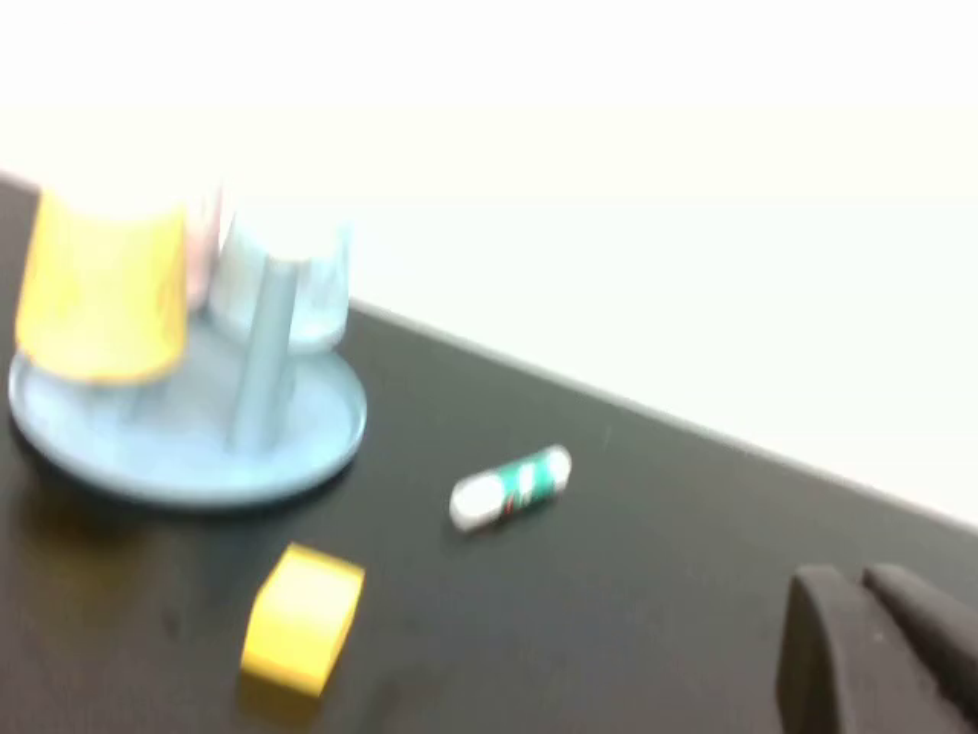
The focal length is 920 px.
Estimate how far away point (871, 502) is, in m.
0.597
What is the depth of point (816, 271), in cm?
57.3
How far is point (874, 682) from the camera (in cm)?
8.4
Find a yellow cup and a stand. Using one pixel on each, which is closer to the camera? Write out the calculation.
Yellow cup: at (100, 288), depth ≈ 38.6 cm
Stand: at (307, 445), depth ≈ 47.3 cm
Depths: 38.6 < 47.3
Closer to the camera: yellow cup
